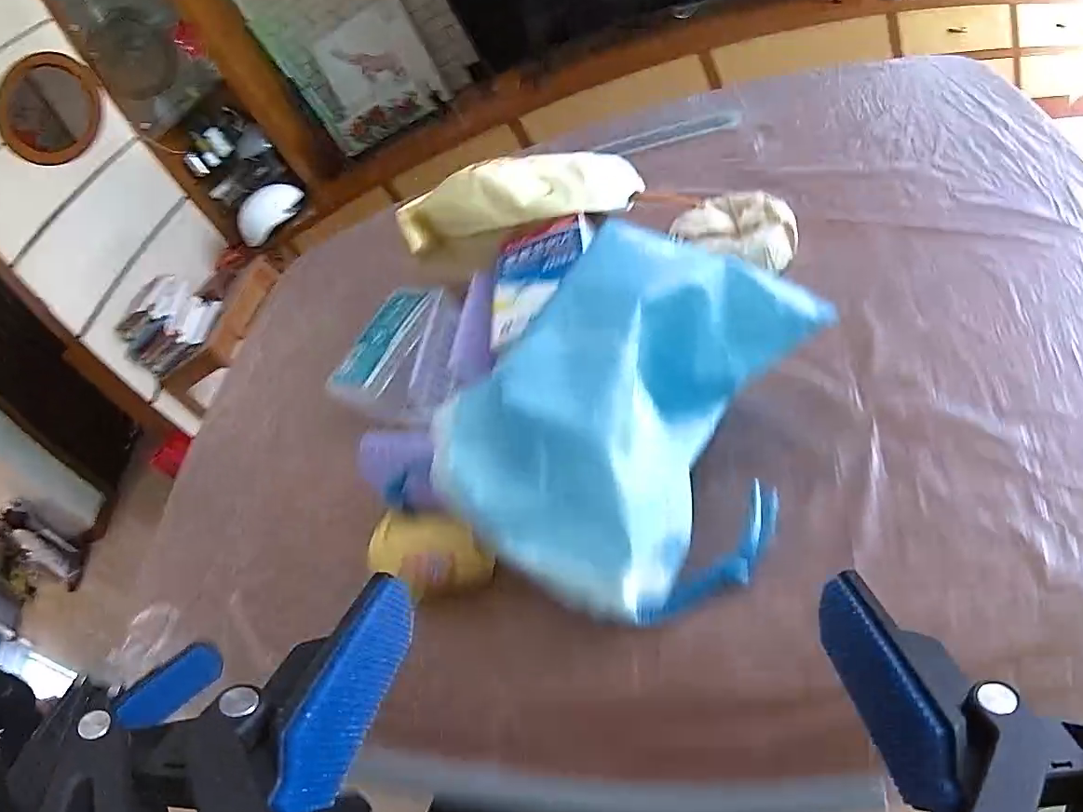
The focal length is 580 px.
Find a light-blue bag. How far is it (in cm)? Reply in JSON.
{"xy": [566, 456], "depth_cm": 16.4}
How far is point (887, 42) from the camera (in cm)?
126.0
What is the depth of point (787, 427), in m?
0.209
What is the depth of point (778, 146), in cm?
31.9
